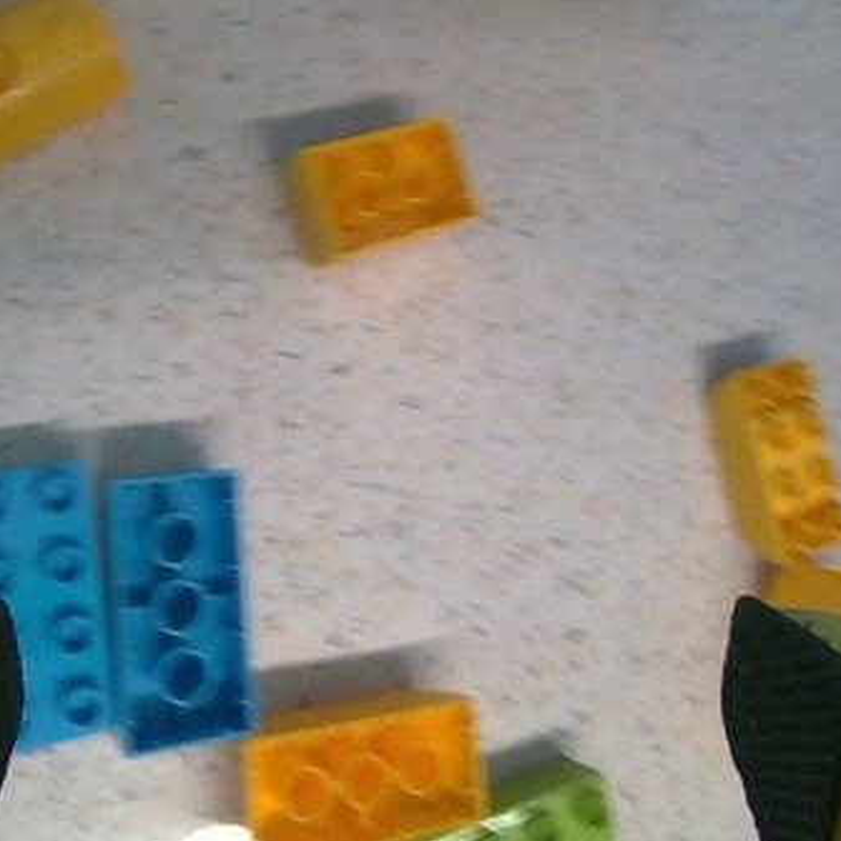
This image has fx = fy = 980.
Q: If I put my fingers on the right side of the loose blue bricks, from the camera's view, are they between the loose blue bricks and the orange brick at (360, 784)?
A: yes
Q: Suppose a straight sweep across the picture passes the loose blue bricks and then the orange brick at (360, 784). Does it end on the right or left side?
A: right
